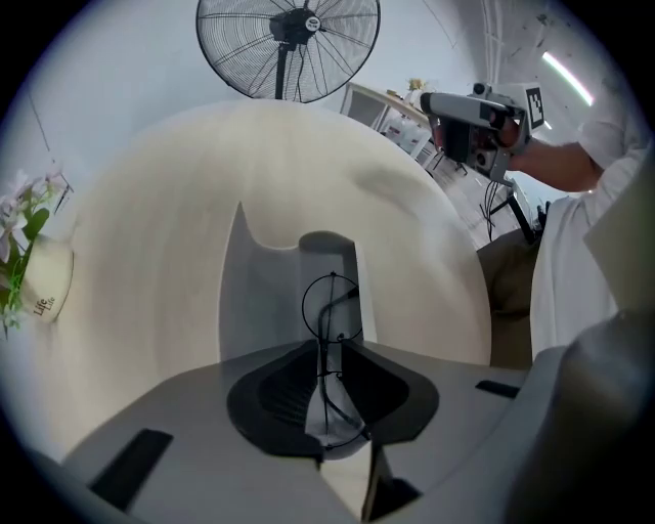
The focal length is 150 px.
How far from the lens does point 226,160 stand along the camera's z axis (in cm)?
18.3

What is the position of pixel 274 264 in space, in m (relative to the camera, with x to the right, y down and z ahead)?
(-0.046, 0.002, 0.132)

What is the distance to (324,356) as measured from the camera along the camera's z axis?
12.1cm

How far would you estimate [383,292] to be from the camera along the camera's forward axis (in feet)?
0.502

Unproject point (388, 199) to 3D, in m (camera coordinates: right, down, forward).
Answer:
(0.092, -0.097, 0.216)

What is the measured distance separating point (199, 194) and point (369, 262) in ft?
0.727

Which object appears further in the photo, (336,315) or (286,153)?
(286,153)

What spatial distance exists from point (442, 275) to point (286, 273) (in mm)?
199

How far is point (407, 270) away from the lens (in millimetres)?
171

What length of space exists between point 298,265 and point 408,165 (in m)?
0.338

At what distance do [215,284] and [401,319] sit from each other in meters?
0.181

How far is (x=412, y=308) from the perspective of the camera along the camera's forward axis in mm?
153

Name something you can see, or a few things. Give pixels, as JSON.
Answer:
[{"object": "pedestal fan", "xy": [289, 46]}, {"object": "glasses case", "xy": [266, 297]}, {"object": "worktop", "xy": [154, 256]}]

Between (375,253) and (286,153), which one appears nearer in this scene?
(375,253)

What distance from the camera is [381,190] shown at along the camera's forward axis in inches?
8.67

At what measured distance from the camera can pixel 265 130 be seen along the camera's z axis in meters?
0.237

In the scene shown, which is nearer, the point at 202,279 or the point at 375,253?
the point at 202,279

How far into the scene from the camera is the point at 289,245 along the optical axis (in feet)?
0.480
